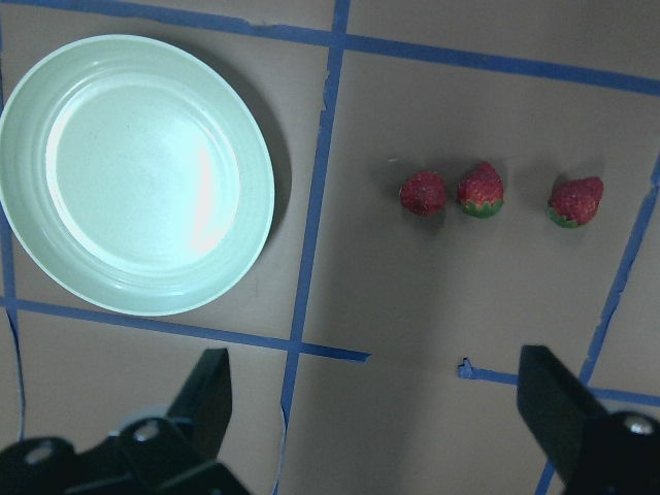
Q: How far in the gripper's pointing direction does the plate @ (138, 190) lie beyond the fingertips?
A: 8.0 inches
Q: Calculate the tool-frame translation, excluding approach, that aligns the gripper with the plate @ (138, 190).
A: Left 6.4 inches, up 1.5 inches
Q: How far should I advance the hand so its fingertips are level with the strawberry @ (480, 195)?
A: 6.9 inches
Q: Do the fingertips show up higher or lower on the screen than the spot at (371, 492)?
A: Higher
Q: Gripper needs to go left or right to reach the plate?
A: Left
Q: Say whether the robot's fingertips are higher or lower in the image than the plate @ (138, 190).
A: Lower
